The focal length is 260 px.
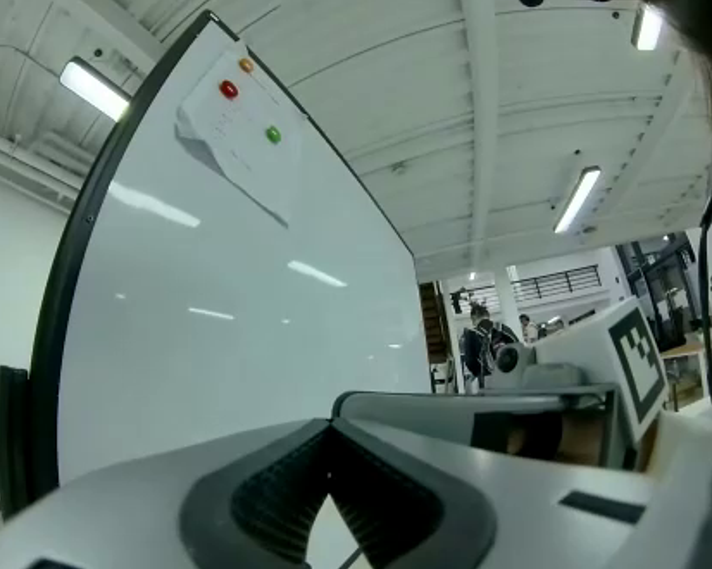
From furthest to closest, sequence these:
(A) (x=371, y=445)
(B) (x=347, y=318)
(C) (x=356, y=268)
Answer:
(C) (x=356, y=268) → (B) (x=347, y=318) → (A) (x=371, y=445)

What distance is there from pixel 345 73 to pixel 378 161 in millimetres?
903

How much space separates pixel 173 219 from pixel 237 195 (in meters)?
0.10

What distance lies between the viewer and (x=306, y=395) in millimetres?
329

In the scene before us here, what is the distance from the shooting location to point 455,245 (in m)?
3.76

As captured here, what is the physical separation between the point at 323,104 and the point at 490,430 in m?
2.10

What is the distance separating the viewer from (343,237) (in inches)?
21.82

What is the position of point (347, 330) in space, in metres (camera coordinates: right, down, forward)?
(-0.015, 0.085, 0.480)

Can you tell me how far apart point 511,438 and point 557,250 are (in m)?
5.06

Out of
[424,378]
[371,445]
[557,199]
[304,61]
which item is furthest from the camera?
[557,199]

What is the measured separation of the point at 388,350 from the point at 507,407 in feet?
1.95

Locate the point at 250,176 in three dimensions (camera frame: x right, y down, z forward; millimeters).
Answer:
(-136, -144, 314)

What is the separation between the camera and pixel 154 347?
0.547ft

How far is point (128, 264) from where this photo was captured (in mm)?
159

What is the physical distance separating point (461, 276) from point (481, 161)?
2.64 meters

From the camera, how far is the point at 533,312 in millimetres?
4697

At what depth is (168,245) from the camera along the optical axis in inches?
7.68

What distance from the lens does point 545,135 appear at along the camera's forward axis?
73.55 inches

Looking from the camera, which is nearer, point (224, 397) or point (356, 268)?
point (224, 397)

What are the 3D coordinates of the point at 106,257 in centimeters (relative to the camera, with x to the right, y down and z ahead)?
(-18.4, -2.2, 14.3)

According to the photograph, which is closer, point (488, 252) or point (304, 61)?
point (304, 61)

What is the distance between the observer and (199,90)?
0.822 feet

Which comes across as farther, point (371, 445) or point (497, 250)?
point (497, 250)
